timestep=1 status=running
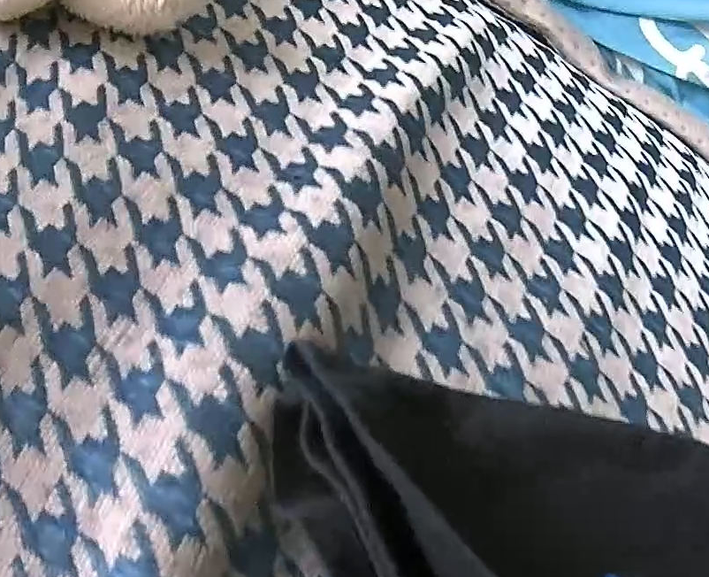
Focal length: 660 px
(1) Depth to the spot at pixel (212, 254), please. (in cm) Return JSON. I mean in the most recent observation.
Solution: {"value_cm": 19.0}
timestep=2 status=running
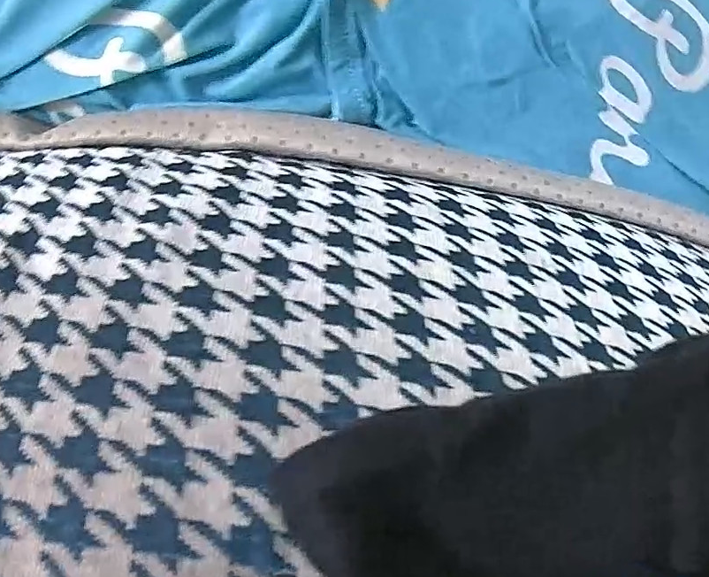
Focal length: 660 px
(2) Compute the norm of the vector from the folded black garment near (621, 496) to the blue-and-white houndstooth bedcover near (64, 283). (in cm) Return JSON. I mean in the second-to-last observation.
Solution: {"value_cm": 17.5}
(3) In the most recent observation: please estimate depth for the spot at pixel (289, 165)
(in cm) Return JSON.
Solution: {"value_cm": 31.0}
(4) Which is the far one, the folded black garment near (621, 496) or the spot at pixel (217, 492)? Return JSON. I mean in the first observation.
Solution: {"value": "folded black garment near (621, 496)"}
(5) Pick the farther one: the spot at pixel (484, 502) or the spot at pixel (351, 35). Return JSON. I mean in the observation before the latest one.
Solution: {"value": "spot at pixel (351, 35)"}
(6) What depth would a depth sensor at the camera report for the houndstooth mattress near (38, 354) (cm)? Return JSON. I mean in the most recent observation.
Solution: {"value_cm": 19.0}
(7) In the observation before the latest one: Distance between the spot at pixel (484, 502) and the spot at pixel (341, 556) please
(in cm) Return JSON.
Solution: {"value_cm": 4.6}
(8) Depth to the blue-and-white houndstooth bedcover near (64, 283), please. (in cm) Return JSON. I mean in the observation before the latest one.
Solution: {"value_cm": 17.0}
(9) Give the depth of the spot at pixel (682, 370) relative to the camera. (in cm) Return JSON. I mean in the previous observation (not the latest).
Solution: {"value_cm": 23.5}
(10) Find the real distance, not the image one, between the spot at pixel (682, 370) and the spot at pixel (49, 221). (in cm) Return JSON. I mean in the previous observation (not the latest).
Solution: {"value_cm": 23.1}
